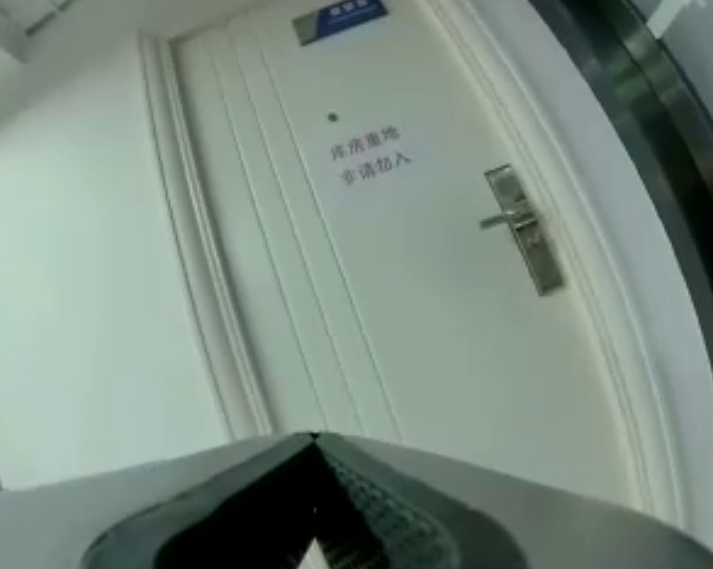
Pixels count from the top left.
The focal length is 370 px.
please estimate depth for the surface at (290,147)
95.5 cm
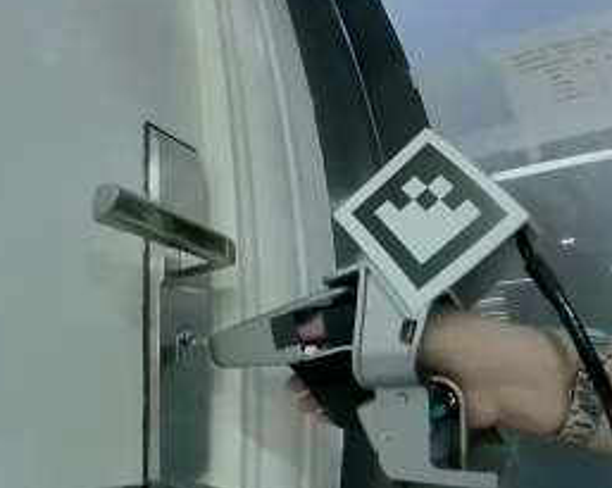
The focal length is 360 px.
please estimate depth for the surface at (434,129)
74.5 cm
